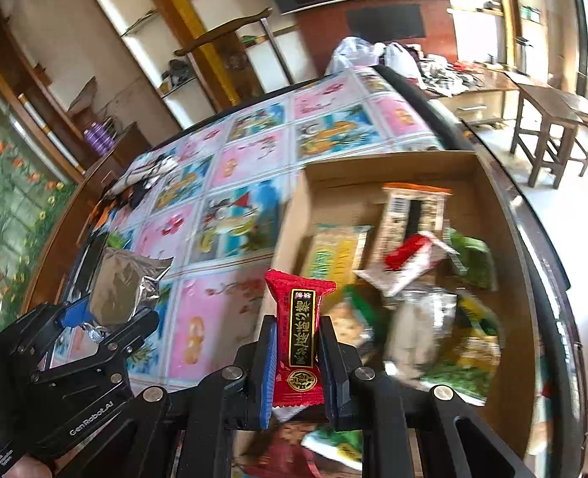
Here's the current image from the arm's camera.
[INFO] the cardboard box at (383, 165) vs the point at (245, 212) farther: The point at (245, 212)
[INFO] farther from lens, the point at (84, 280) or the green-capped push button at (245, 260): Not visible
